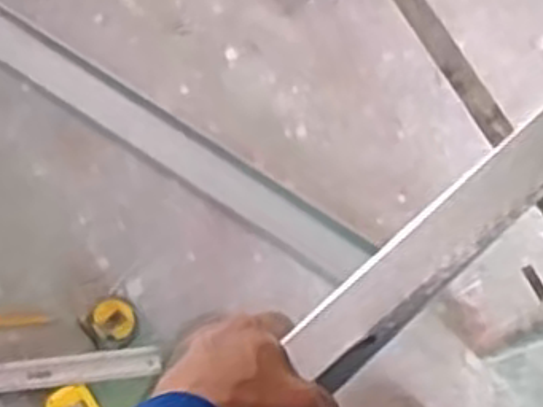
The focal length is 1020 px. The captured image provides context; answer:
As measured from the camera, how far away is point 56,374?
1.279 m

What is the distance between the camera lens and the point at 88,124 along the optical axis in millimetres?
1379

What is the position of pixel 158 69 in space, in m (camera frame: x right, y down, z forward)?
(-0.155, -0.183, 1.413)

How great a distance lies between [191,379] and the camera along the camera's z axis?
0.537 m

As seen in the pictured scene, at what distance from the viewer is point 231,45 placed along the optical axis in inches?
55.76

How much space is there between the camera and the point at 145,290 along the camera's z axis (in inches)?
52.90

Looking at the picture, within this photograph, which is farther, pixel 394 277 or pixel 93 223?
pixel 93 223

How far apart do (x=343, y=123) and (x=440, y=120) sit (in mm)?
129

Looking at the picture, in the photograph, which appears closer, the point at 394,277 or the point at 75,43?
the point at 394,277

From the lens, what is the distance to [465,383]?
1.305m

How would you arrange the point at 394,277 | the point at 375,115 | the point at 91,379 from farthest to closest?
the point at 375,115 > the point at 91,379 > the point at 394,277

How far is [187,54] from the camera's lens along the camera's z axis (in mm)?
1419

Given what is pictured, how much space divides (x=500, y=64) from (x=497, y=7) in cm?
7.8

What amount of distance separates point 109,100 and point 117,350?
1.116ft

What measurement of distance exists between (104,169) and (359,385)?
1.467 ft

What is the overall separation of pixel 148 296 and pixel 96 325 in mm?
89

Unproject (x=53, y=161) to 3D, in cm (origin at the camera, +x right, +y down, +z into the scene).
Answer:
(-29.3, -5.6, 137.0)

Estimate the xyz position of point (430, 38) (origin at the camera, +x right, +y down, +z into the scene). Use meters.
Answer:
(0.145, -0.150, 0.954)

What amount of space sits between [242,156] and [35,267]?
1.024 feet

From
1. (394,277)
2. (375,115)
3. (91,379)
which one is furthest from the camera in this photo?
(375,115)

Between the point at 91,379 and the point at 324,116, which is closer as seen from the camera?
the point at 91,379

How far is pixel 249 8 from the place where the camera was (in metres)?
1.425

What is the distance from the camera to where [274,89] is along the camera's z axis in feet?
4.595
